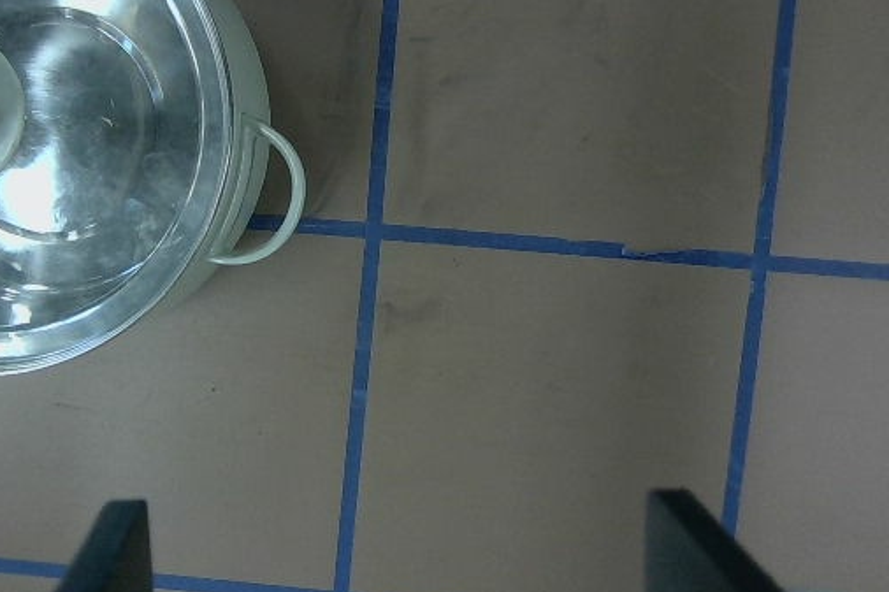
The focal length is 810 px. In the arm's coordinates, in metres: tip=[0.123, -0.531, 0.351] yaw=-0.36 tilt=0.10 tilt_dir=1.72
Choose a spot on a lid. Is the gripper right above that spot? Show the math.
Lid: at (0, 118)
Where the gripper would land: (380, 299)
Error right in the picture ~ -0.158 m
Error up in the picture ~ 0.100 m
Picture right, in the arm's axes = (cos(yaw), sin(yaw)) = (cos(-0.36), sin(-0.36)) = (0.936, -0.352)
Picture up, in the arm's axes = (-sin(yaw), cos(yaw)) = (0.352, 0.936)
Move = error right * picture right + error up * picture up = -0.158 * (0.936, -0.352) + 0.100 * (0.352, 0.936) = (-0.113, 0.149) m
New position = tip + move = (0.123, -0.531) + (-0.113, 0.149) = (0.010, -0.382) m
Length of the move = sqrt((-0.113)**2 + 0.149**2) = 0.187 m
Lined up (within 0.02 m)? 0.187 >= 0.02, so no
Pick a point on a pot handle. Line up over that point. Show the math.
Pot handle: at (281, 144)
Where the gripper would land: (380, 299)
Error right in the picture ~ -0.046 m
Error up in the picture ~ 0.089 m
Picture right, in the arm's axes = (cos(yaw), sin(yaw)) = (cos(-0.36), sin(-0.36)) = (0.936, -0.352)
Picture up, in the arm's axes = (-sin(yaw), cos(yaw)) = (0.352, 0.936)
Move = error right * picture right + error up * picture up = -0.046 * (0.936, -0.352) + 0.089 * (0.352, 0.936) = (-0.012, 0.099) m
New position = tip + move = (0.123, -0.531) + (-0.012, 0.099) = (0.111, -0.432) m
Length of the move = sqrt((-0.012)**2 + 0.099**2) = 0.100 m
Lined up already (within 0.02 m)? 0.100 >= 0.02, so no
